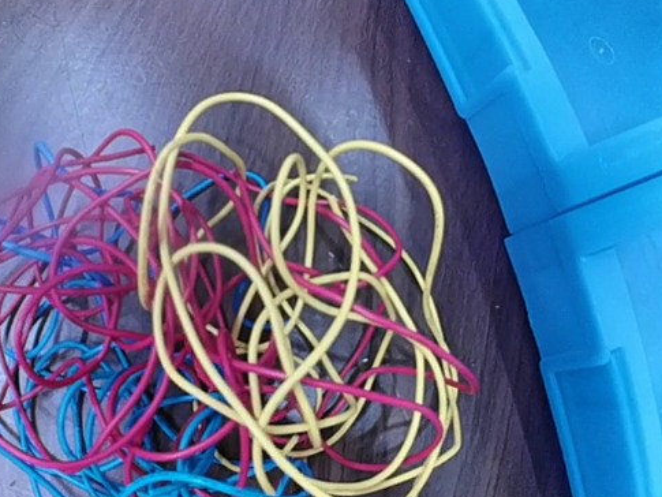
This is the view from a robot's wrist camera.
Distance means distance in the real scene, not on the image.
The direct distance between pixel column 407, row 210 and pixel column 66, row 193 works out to 0.12 metres.
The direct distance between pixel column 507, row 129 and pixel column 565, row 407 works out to 0.09 metres.
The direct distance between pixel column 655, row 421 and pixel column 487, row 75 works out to 0.11 metres.
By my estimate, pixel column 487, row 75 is 0.12 metres from the camera.
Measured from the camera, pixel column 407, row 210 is 0.16 metres away.
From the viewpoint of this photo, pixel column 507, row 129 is 0.12 metres away.
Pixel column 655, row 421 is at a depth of 0.10 metres.
